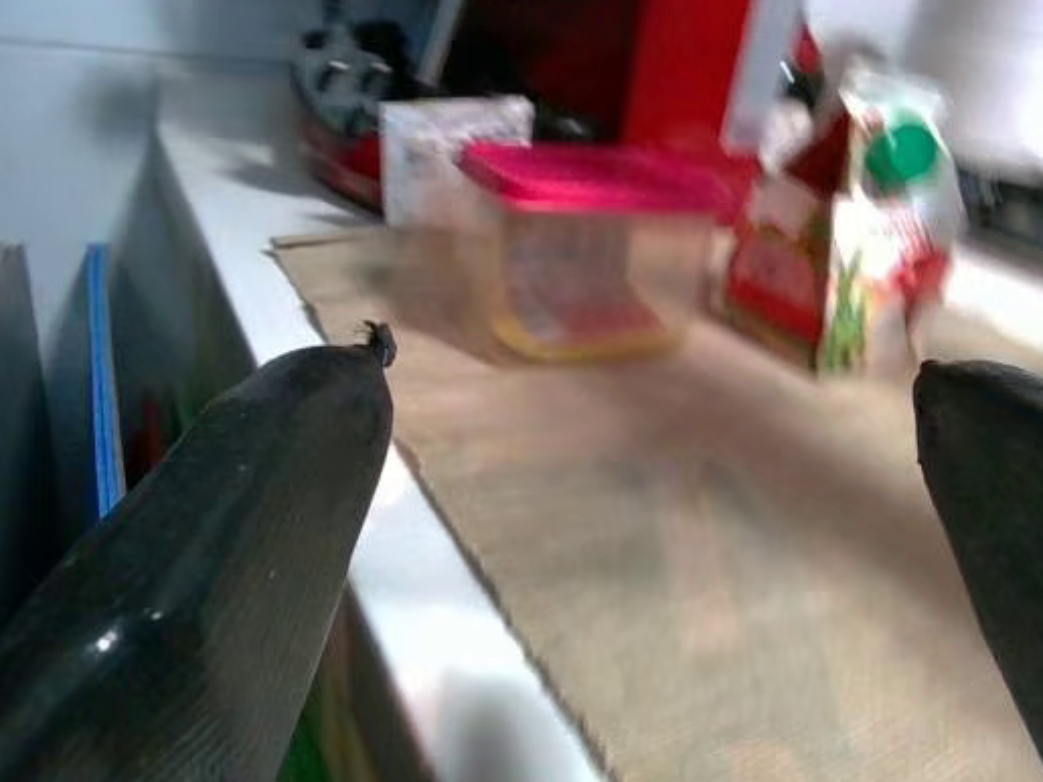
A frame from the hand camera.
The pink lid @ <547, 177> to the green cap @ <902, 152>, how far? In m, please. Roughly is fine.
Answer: 0.14 metres
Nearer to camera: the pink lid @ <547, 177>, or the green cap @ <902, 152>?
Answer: the pink lid
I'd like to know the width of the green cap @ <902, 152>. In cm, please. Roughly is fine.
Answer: 2 centimetres
